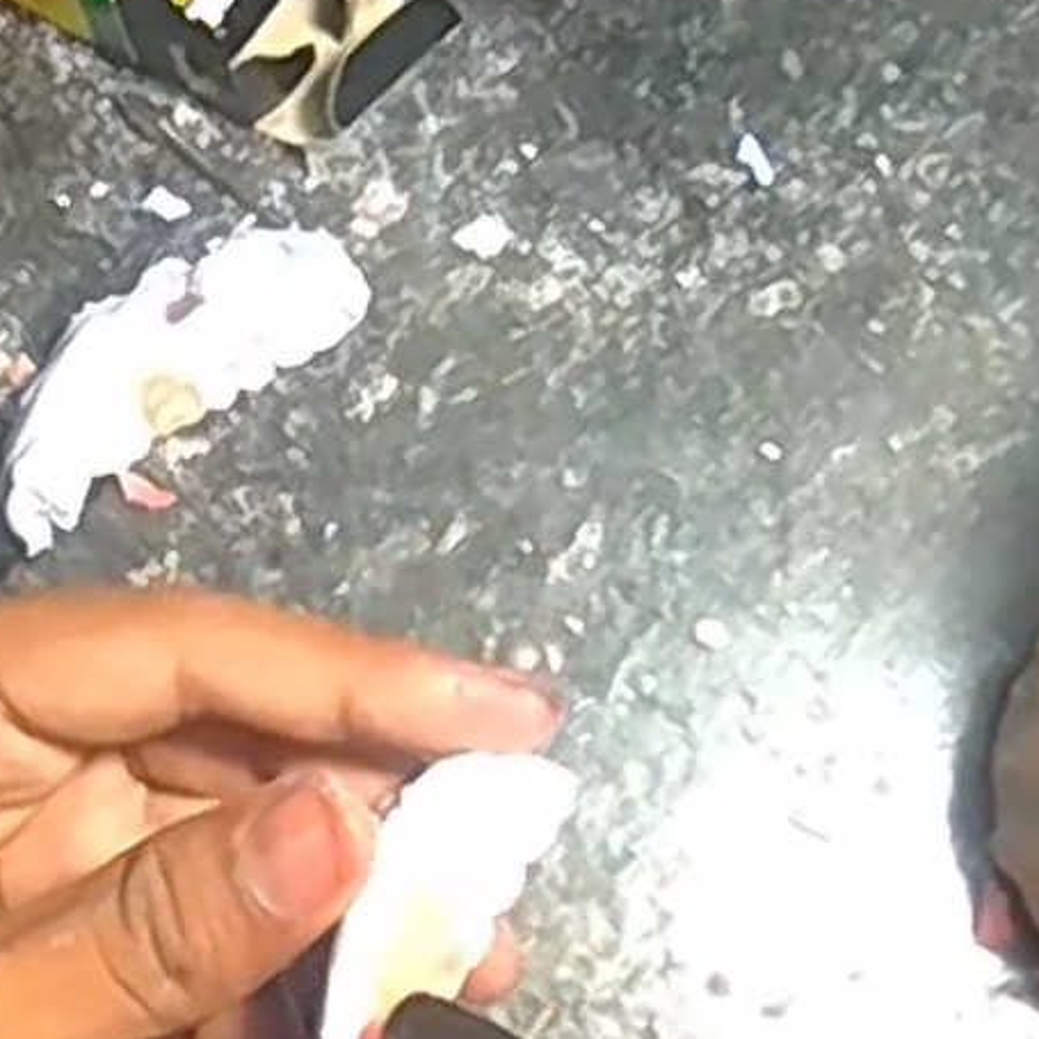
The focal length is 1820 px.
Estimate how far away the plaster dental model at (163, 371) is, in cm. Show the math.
Edge pixels: (0, 493), (345, 247)
Actual size: about 7.3 cm
Apparent size = sqrt((345 - 0)^2 + (493 - 247)^2) = 424 px
Depth = focal length * actual size / apparent size = 1820 * 7.3 / 424 = 31.3 cm
